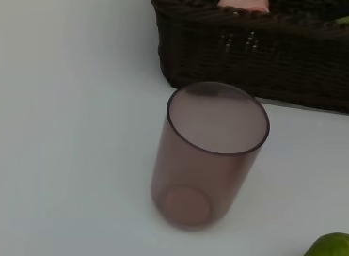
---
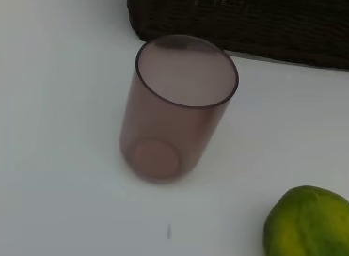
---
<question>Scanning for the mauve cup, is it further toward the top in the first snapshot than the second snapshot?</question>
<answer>no</answer>
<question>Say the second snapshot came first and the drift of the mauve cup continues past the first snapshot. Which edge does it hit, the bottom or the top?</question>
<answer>the bottom</answer>
